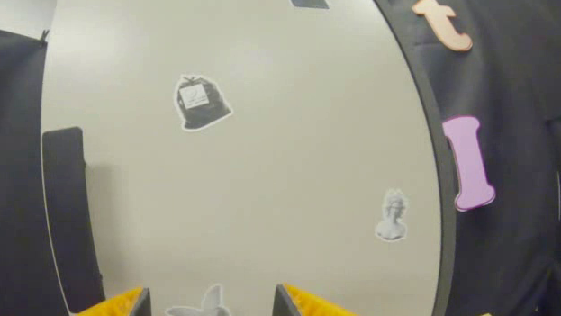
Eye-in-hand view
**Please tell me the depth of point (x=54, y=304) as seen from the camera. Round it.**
Estimated at 46 cm.

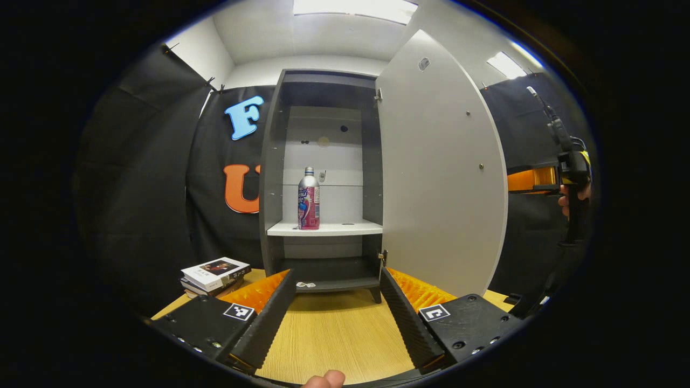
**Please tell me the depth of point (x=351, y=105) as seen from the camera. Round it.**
Estimated at 69 cm.

